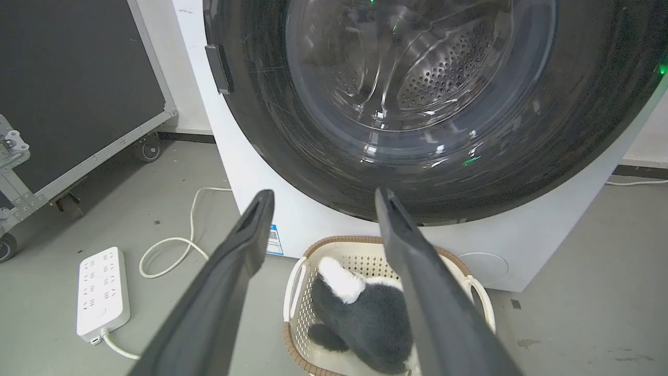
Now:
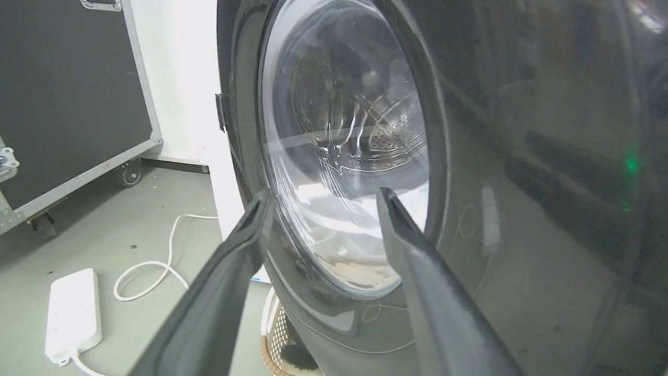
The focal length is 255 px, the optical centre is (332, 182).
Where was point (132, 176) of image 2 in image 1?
[152, 151]
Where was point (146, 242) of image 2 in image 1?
[168, 218]
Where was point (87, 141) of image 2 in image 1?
[98, 118]
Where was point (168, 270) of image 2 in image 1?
[191, 246]
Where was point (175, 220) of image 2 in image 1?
[196, 193]
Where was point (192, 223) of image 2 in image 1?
[213, 196]
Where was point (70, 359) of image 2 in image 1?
[100, 338]
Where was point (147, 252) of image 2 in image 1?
[170, 228]
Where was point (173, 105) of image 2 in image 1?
[181, 72]
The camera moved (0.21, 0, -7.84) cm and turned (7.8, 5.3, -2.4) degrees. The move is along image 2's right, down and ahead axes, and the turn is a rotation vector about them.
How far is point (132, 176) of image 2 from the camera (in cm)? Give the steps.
Same point in image 1: (152, 151)
Lens distortion: small
Corrected for the turn = (152, 151) rotated by (-7.8, -5.3, 2.4) degrees = (117, 176)
Disparity in x = 117 - 132 = -15 px
Pixels from centre = 117 - 332 = -215 px
Depth = (focal length * move right - pixels from centre * move ahead) / disparity = (255 * 0.21 - (-215) * (-7.84)) / (-15) = (53.55 - 1685.6) / (-15) = -1632.05 / (-15) = 108.8 cm
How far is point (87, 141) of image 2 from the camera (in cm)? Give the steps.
Same point in image 1: (98, 118)
Lens distortion: too large to triangulate
Depth: about 82.8 cm
